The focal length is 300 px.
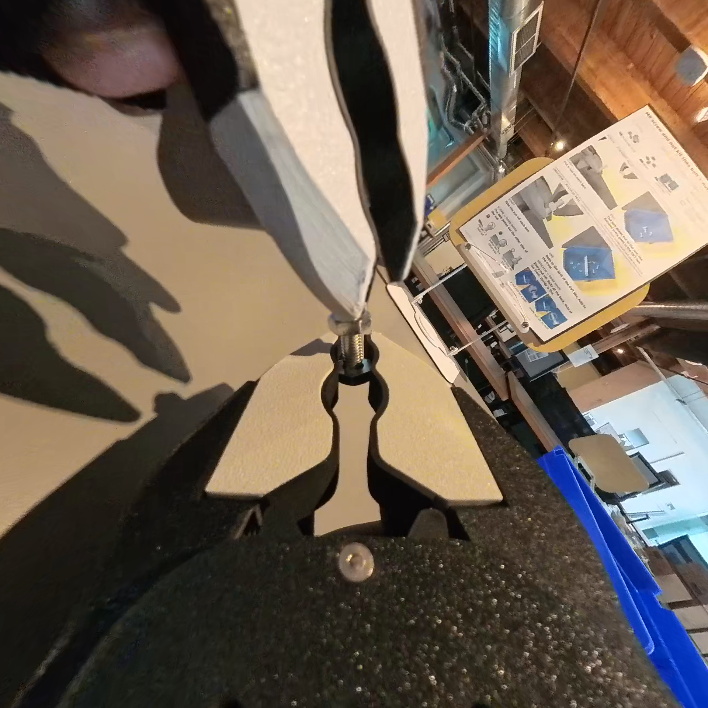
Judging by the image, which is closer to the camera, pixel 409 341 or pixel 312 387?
pixel 312 387

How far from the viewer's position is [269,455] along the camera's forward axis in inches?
2.76

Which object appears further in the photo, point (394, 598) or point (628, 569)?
point (628, 569)

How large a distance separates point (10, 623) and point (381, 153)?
0.537 ft

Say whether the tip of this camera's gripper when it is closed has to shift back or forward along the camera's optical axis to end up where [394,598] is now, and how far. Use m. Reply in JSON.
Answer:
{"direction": "back", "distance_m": 0.099}

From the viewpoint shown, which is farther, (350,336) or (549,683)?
(350,336)

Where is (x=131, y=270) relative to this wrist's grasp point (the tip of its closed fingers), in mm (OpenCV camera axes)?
(-122, -36, 21)

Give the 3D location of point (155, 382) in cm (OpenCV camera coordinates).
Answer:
(-9.4, 1.3, 14.0)

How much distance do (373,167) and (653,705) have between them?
122 mm

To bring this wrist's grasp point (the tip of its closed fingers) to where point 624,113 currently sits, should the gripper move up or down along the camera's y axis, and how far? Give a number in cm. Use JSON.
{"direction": "up", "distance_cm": 270.3}

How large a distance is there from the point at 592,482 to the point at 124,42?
2.31 m

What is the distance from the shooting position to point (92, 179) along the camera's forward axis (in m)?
0.18

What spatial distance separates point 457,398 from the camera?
0.294 ft

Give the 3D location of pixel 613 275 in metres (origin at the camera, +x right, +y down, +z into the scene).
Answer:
(0.478, -0.145, 0.547)

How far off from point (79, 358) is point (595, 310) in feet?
2.33

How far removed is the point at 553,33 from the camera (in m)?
3.48

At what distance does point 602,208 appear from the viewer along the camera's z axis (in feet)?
1.83

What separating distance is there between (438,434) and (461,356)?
185.1 cm

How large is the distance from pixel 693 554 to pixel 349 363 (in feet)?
10.55

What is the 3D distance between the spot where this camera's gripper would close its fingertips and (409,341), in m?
0.37

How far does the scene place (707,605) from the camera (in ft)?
5.39

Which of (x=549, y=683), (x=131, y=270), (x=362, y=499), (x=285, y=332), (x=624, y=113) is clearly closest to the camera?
(x=549, y=683)

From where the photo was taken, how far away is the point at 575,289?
0.56 m

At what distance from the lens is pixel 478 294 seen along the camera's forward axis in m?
2.96

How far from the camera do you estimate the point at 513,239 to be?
58.3 centimetres

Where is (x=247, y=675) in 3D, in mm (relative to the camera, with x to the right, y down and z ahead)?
(-14, 41, 38)

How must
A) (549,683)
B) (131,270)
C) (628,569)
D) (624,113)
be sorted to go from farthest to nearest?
(624,113) > (628,569) > (131,270) > (549,683)
